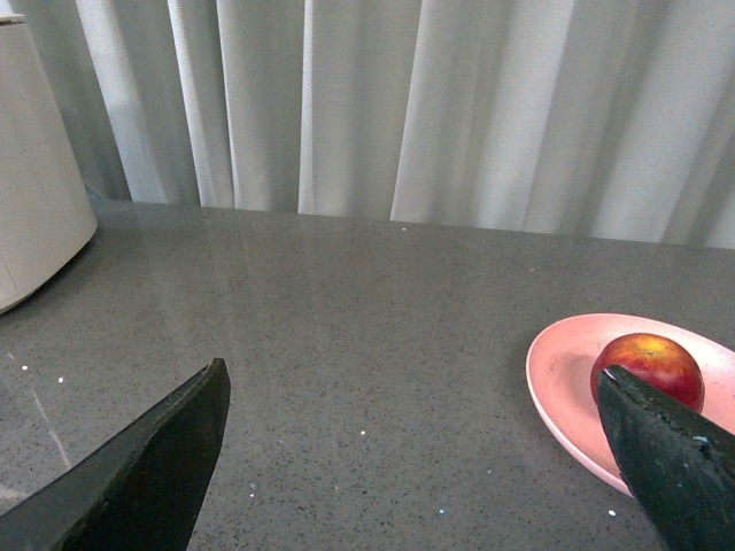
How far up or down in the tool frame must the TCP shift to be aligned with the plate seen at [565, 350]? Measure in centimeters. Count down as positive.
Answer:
22.3
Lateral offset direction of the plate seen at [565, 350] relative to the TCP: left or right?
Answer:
right
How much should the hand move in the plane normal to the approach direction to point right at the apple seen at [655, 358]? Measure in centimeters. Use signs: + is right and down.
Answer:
22.0, 16.3
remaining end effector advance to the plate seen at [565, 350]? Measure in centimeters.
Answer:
28.9
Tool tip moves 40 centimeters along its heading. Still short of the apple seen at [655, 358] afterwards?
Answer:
No
